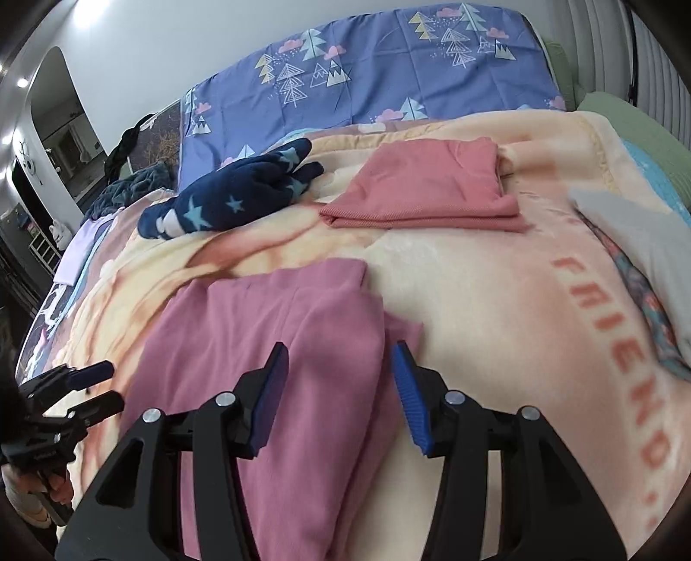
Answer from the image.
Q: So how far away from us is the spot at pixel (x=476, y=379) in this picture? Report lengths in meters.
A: 0.124 m
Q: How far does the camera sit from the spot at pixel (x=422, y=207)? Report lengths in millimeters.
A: 217 mm
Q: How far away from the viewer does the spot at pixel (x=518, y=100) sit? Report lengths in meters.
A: 0.550 m
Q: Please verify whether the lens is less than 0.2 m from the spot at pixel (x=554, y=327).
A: Yep
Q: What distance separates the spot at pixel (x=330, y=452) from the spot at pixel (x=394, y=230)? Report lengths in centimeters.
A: 18.3 cm
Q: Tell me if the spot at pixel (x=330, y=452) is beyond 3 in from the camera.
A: Yep
